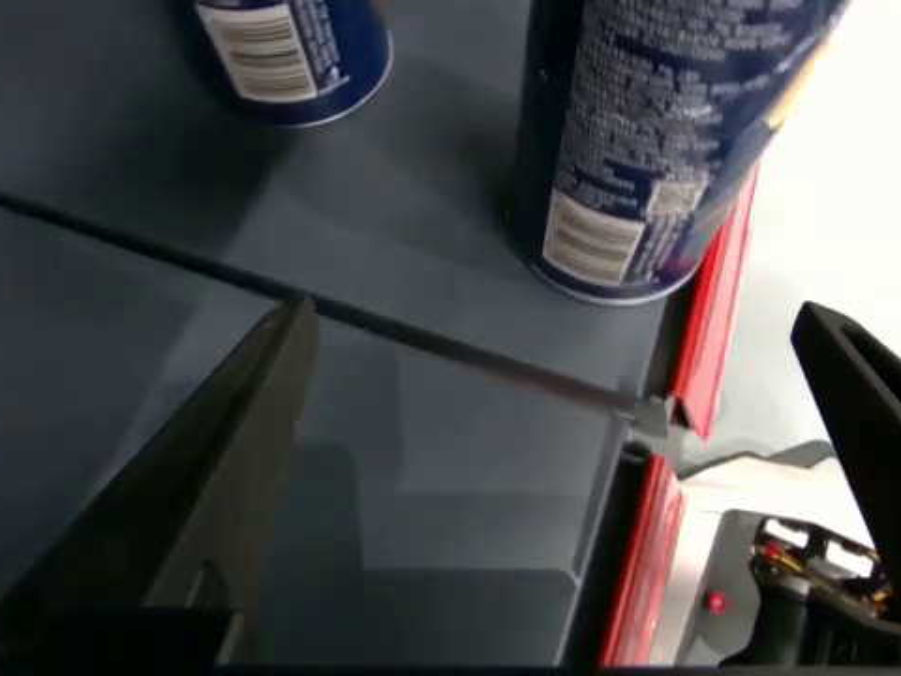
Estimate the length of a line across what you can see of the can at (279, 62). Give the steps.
True span: about 6.2 cm
Endpoints: (199, 62), (391, 62)
Span in pixels = 391 - 199 = 192 px
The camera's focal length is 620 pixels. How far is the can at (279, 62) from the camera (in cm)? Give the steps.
Depth = focal length * true span / span in pixels = 620 * 6.2 / 192 = 20.0 cm
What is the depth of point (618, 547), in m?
0.173
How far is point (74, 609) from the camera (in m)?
0.065
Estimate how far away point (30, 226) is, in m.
0.202
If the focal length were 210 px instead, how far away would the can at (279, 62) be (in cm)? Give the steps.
Depth = focal length * true span / span in pixels = 210 * 6.2 / 192 = 6.8 cm
